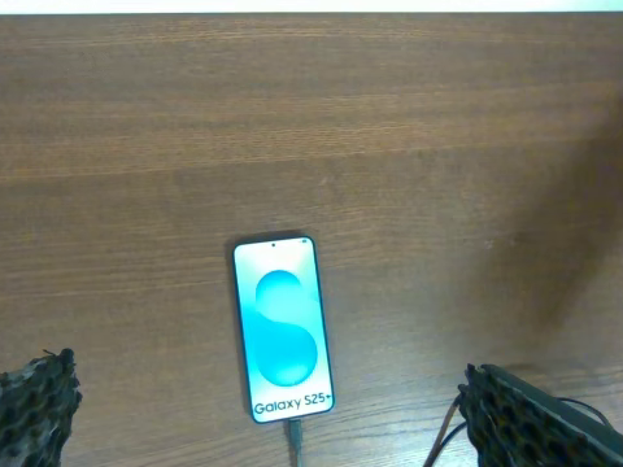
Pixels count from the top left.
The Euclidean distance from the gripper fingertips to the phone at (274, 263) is 28 cm.
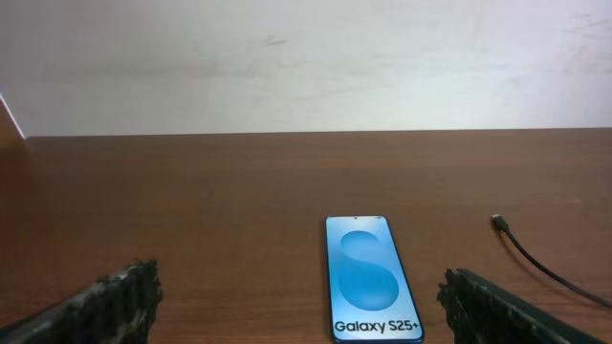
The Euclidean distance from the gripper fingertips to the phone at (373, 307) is 21 cm.
